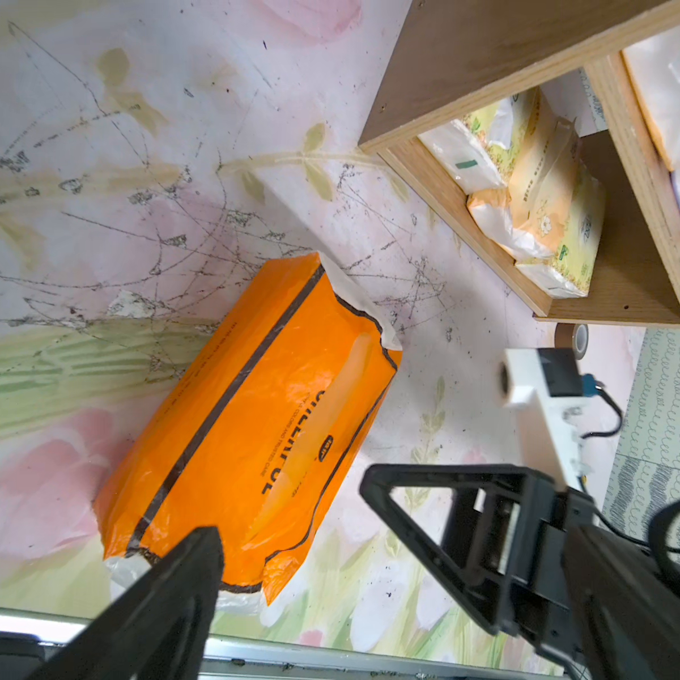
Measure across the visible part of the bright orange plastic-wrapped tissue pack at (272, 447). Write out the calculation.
Actual size ≈ 9.8 cm
Endpoints: (179, 382), (336, 492)
Apparent size = √((336 − 179)² + (492 − 382)²) = 192 px
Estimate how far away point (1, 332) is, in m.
0.171
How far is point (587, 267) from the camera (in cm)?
43.8
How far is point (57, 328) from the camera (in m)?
0.183
